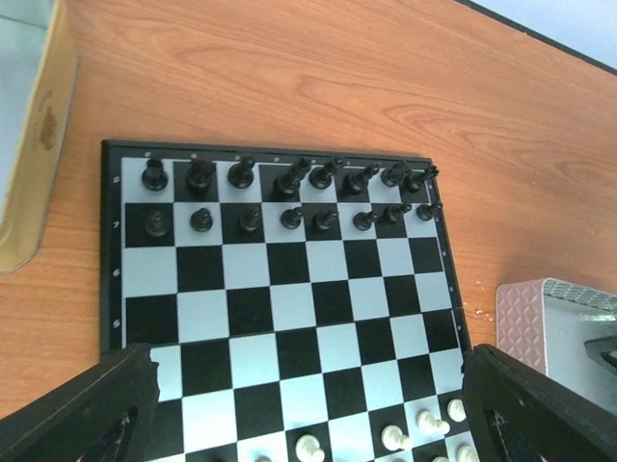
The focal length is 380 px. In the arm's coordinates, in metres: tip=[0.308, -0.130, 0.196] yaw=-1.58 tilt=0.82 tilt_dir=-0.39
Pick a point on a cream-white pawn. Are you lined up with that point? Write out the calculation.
Cream-white pawn: at (429, 423)
Spot straight below the gripper: (214, 361)
Error right in the picture ≈ 0.157 m
Error up in the picture ≈ -0.045 m
Picture right, in the arm's axes = (cos(yaw), sin(yaw)) = (cos(-1.58), sin(-1.58)) = (-0.009, -1.000)
Picture up, in the arm's axes = (-sin(yaw), cos(yaw)) = (1.000, -0.009)
Move = error right × picture right + error up × picture up = 0.157 × (-0.009, -1.000) + (-0.045) × (1.000, -0.009) = (-0.046, -0.157) m
New position = tip + move = (0.308, -0.130) + (-0.046, -0.157) = (0.262, -0.287) m
Distance to move = √((-0.046)² + (-0.157)²) = 0.164 m
Lined up (within 0.02 m)? 0.164 ≥ 0.02, so no
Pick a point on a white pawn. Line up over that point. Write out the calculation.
White pawn: at (392, 438)
Spot straight below the gripper: (214, 361)
Error right in the picture ≈ 0.126 m
Error up in the picture ≈ -0.052 m
Picture right, in the arm's axes = (cos(yaw), sin(yaw)) = (cos(-1.58), sin(-1.58)) = (-0.009, -1.000)
Picture up, in the arm's axes = (-sin(yaw), cos(yaw)) = (1.000, -0.009)
Move = error right × picture right + error up × picture up = 0.126 × (-0.009, -1.000) + (-0.052) × (1.000, -0.009) = (-0.053, -0.126) m
New position = tip + move = (0.308, -0.130) + (-0.053, -0.126) = (0.255, -0.256) m
Distance to move = √((-0.053)² + (-0.126)²) = 0.137 m
Already lined up (within 0.02 m)? 0.137 ≥ 0.02, so no
